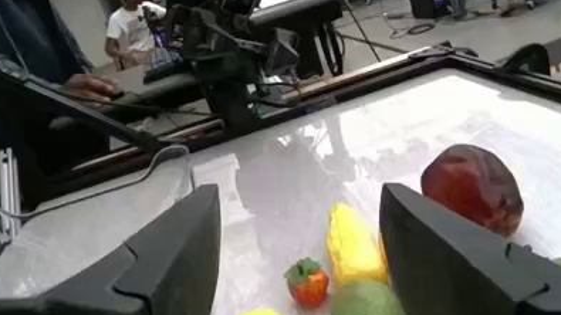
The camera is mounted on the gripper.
Operator: What's the depth of point (470, 64) in this frame? Spell it out.
Robot: Seventy-six centimetres
Operator: What's the depth of point (301, 227) in this frame? Spell it out.
Robot: Forty-seven centimetres
Operator: What's the depth of point (384, 80) in this frame? Spell it out.
Robot: Eighty-two centimetres
Operator: What's the depth of point (493, 0) in this frame? Spell it out.
Robot: Four hundred ninety-eight centimetres
Operator: What's the depth of point (476, 21) in this frame? Spell it out.
Robot: Four hundred eighty-three centimetres
